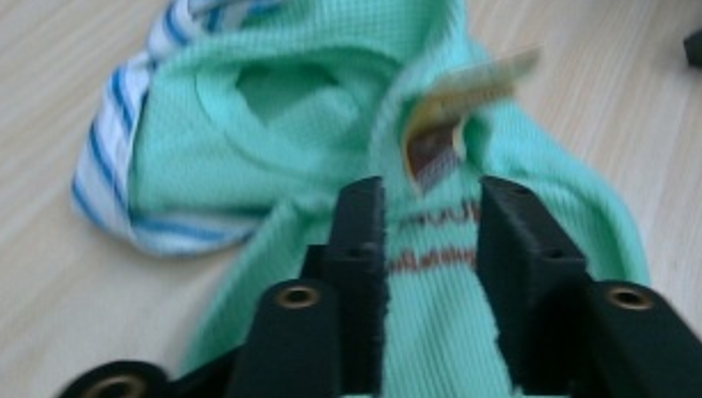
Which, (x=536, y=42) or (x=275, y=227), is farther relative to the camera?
(x=536, y=42)

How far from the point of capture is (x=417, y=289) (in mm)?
163

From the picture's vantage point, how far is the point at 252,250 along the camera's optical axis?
155mm

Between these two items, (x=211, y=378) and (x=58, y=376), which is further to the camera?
(x=58, y=376)

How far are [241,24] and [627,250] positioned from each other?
15.8 cm

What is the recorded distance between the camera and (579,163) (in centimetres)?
18.0

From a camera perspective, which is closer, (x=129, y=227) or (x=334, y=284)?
(x=334, y=284)

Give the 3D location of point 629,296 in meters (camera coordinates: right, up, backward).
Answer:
(0.041, -0.014, -0.069)

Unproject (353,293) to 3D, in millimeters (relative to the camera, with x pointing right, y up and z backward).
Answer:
(1, -14, -76)

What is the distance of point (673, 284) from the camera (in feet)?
0.550

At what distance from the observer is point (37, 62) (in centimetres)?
19.6

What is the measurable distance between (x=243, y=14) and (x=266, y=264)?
0.091 meters

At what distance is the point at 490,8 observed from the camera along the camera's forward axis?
225mm

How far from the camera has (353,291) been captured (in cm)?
7.6

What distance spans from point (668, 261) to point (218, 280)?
157mm

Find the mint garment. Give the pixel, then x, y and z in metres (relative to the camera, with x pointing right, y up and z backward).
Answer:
[293,140], at (-0.019, 0.020, -0.171)

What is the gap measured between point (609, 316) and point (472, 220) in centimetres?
10.9

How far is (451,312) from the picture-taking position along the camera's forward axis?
0.159m
